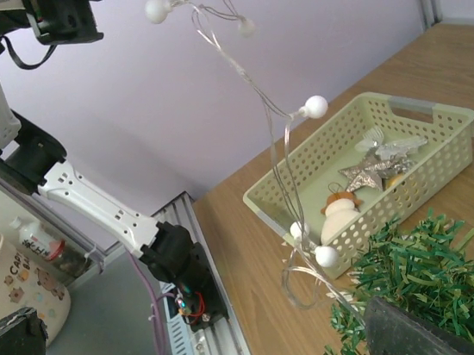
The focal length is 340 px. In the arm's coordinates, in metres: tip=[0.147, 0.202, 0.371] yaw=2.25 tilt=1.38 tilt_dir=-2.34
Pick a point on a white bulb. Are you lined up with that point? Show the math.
White bulb: pixel (326, 254)
Spot straight below the gripper: below the picture
Gap right in the picture ≈ 0.008 m
Gap up in the picture ≈ 0.248 m
Picture right, in the arm's axes = (cos(yaw), sin(yaw)) = (cos(2.25), sin(2.25)) = (-0.628, 0.778)
Picture up, in the arm's axes = (-sin(yaw), cos(yaw)) = (-0.778, -0.628)
Move = gap right × picture right + gap up × picture up = 0.008 × (-0.628, 0.778) + 0.248 × (-0.778, -0.628) = (-0.198, -0.150) m
Target = tip + move = (0.147, 0.202) + (-0.198, -0.150) = (-0.051, 0.052) m
Length of the move = √((-0.198)² + (-0.150)²) = 0.248 m
Lined up (within 0.02 m)? 0.248 ≥ 0.02, so no
